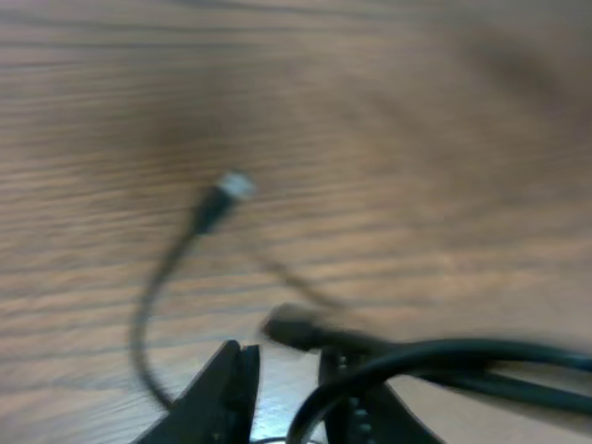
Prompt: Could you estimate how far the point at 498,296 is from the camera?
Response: 0.268 m.

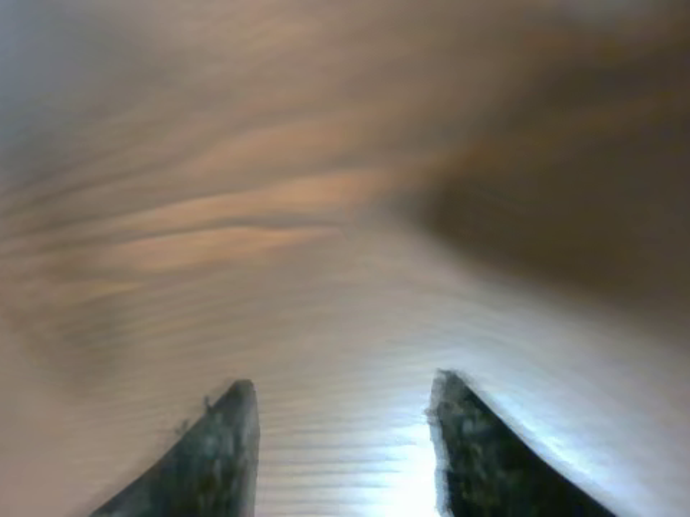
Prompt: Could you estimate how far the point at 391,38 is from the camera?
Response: 0.170 m.

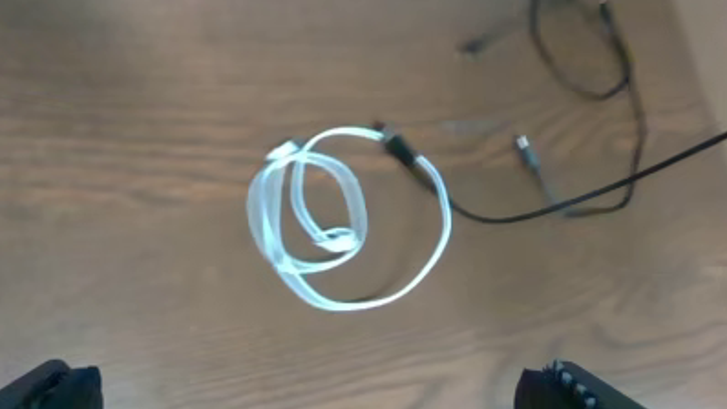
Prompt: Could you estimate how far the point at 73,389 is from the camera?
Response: 0.089 m.

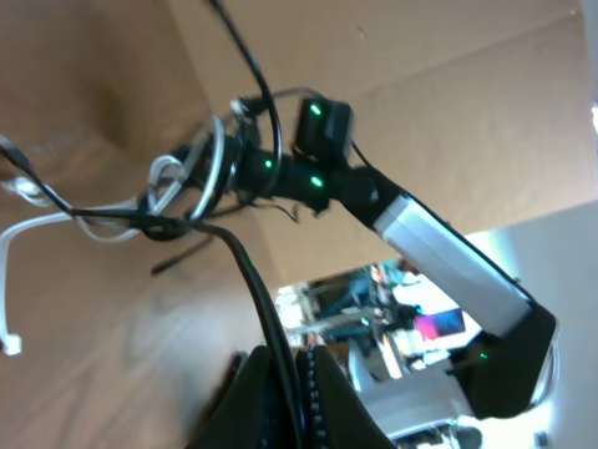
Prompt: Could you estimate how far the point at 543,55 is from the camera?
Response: 0.813 m.

